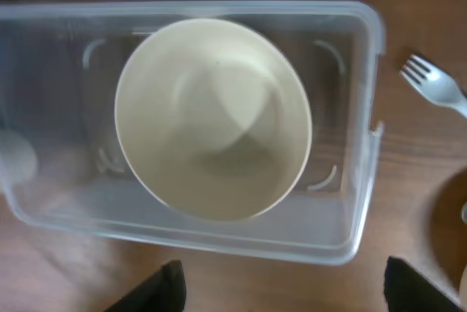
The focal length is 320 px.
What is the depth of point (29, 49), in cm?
29.5
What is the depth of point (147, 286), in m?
0.075
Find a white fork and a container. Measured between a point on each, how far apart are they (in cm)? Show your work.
White fork: at (428, 79), depth: about 28.2 cm
Container: at (47, 51), depth: about 31.3 cm
Difference in the image plane: about 36.2 cm
Depth difference = 31.3 - 28.2 = 3.1 cm
Straight-line distance = sqrt(difference in the image plane^2 + depth difference^2) = sqrt(36.2^2 + 3.1^2) = 36.3 cm
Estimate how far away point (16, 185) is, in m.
0.300
